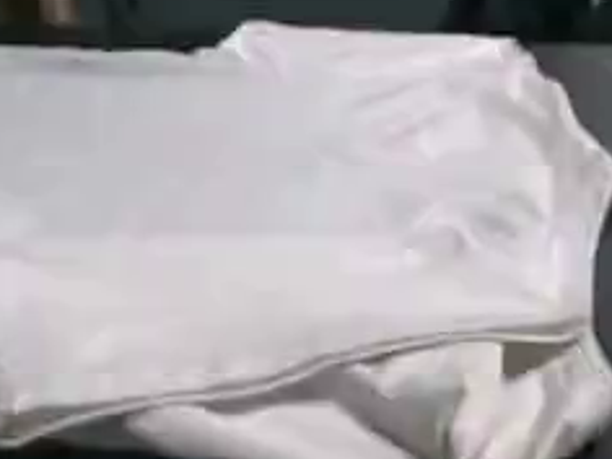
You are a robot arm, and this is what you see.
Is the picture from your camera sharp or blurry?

The picture is blurry, with little fine detail.

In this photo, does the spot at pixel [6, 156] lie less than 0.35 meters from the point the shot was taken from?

Nope

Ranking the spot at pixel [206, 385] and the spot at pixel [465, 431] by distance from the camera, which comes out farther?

The spot at pixel [206, 385]

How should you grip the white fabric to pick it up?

Pinch an edge or fold, then lift gently.

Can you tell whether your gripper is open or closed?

No, I can't make out my gripper in this view, so I can't tell.

